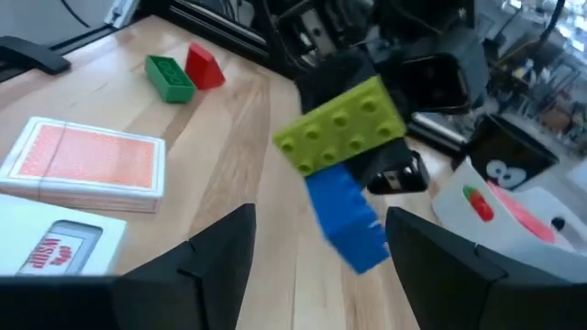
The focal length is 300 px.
### If you extend the line from the yellow-green brick at (355, 122) through the orange-backed card pack beyond the orange-backed card pack, does it keep heading left or right horizontally?
left

### Should someone who says the orange-backed card pack appears right of the gripper in the wrist camera view be corrected?
yes

